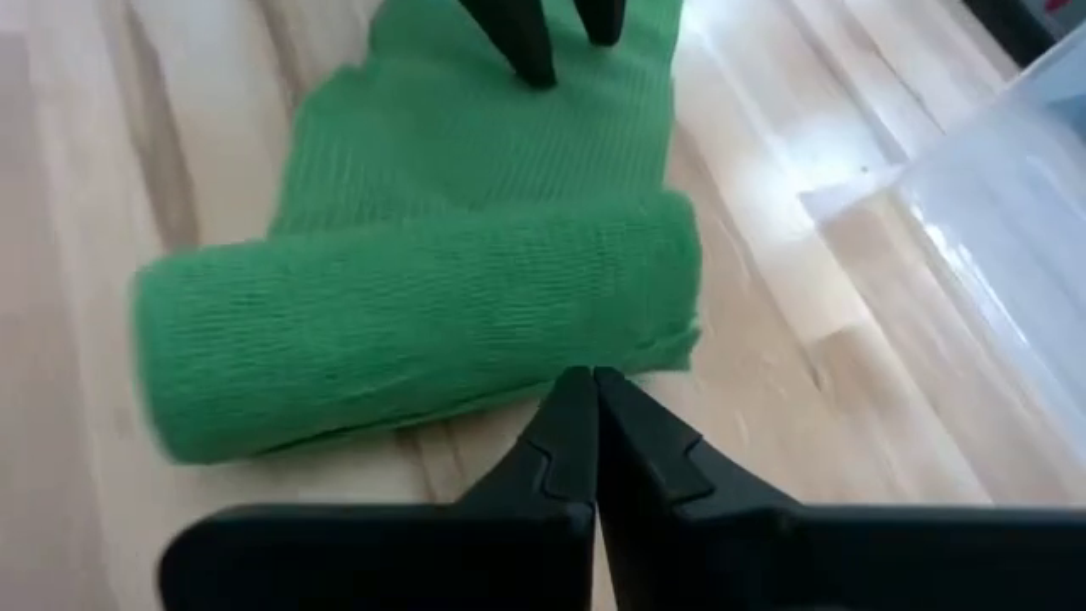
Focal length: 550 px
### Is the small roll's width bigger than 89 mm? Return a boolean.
False

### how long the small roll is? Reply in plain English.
The length of the small roll is about 115 mm.

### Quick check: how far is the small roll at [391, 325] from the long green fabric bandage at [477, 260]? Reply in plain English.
The real-world distance between the small roll at [391, 325] and the long green fabric bandage at [477, 260] is approximately 22 mm.

